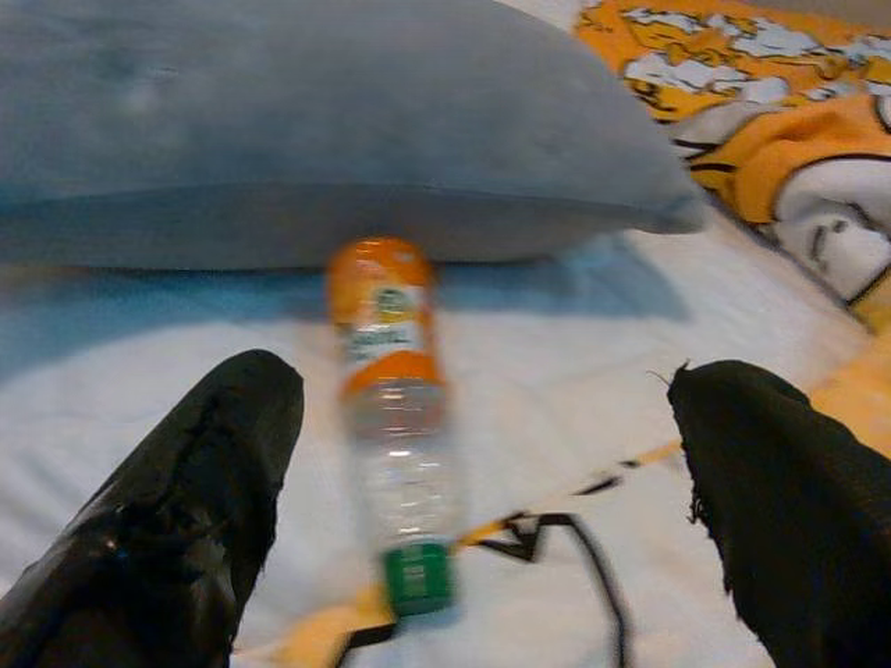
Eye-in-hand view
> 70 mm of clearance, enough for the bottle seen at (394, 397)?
yes
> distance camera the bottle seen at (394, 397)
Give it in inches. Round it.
10 in
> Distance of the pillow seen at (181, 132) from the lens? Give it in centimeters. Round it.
25 cm
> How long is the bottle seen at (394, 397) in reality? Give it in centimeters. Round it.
18 cm
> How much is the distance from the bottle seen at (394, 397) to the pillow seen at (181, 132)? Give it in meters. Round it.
0.15 m
